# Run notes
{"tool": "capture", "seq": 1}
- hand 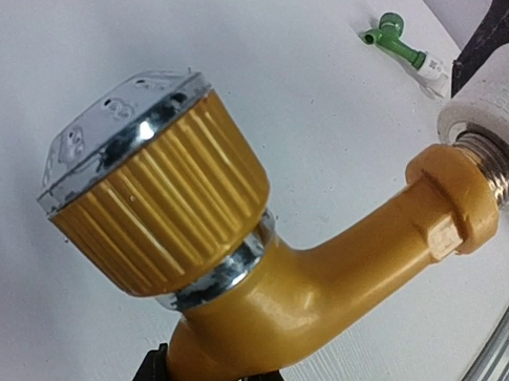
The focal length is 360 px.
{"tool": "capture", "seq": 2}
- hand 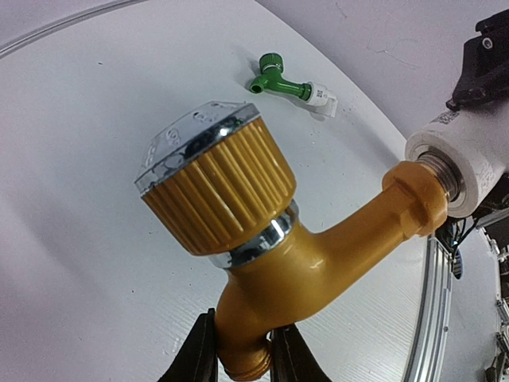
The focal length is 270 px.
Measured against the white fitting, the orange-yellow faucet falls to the left in the image.
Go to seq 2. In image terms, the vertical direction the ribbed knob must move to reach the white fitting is up.
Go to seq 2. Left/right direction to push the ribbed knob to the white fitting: right.
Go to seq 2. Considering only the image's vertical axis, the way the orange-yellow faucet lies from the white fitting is down.
